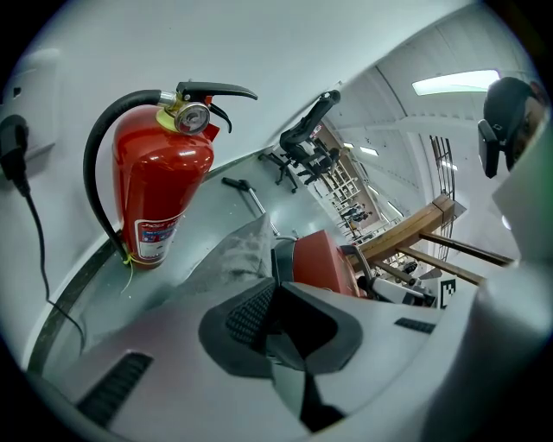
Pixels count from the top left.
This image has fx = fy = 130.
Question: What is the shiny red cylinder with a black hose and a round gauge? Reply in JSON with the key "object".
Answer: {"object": "fire extinguisher"}

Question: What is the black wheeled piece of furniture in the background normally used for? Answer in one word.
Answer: Sitting

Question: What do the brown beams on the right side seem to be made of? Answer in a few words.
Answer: Wood

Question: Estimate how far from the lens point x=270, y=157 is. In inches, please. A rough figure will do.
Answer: Approximately 59 inches.

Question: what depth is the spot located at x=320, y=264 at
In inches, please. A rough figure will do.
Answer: Approximately 7 inches.

